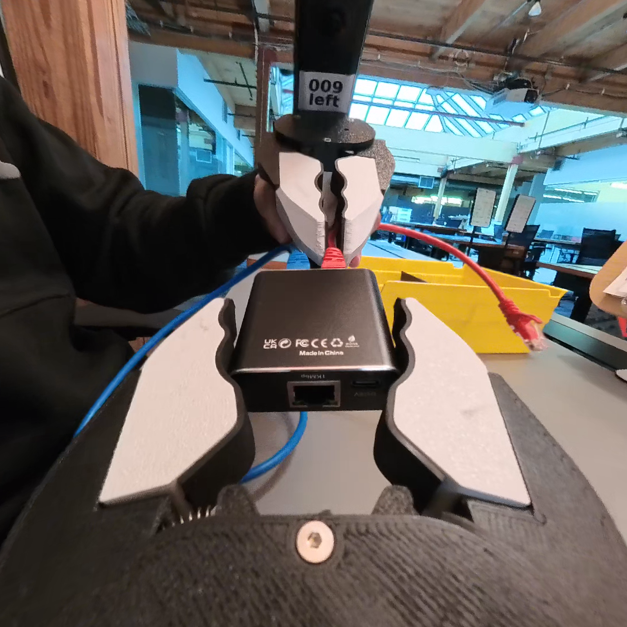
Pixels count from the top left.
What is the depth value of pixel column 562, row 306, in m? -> Estimated at 4.263 m.
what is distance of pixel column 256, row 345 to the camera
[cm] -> Its depth is about 10.0 cm.
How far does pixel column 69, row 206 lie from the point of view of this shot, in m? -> Looks like 0.320 m.
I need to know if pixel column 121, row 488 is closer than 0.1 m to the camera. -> yes
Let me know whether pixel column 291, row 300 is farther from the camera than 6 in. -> no
